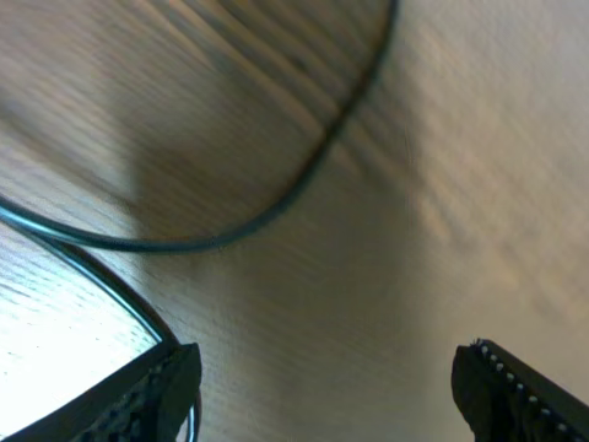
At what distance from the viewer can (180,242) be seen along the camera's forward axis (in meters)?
0.16

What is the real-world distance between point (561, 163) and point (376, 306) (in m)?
0.15

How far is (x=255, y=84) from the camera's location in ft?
0.54

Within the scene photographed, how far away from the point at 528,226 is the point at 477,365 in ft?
0.54

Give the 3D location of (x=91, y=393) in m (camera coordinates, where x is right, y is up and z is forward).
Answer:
(-0.034, -0.029, 0.070)

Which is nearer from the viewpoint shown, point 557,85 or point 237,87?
point 237,87

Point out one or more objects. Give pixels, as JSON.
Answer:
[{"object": "separate black cable", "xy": [179, 244]}]

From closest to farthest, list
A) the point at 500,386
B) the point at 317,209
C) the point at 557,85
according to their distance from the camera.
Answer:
the point at 500,386, the point at 317,209, the point at 557,85

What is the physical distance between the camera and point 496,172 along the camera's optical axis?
209mm

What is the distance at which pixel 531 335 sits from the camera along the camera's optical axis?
0.23 meters

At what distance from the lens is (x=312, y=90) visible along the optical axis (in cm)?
17.3

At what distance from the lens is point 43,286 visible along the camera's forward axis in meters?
0.15

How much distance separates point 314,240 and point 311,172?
3.0 centimetres

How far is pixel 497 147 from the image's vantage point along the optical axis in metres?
0.21

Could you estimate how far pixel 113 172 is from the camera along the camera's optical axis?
15.1 centimetres

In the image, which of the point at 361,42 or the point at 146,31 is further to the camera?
the point at 361,42

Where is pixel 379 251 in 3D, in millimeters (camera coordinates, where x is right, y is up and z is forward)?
(41, -14, 188)

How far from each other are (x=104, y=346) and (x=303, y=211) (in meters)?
0.09
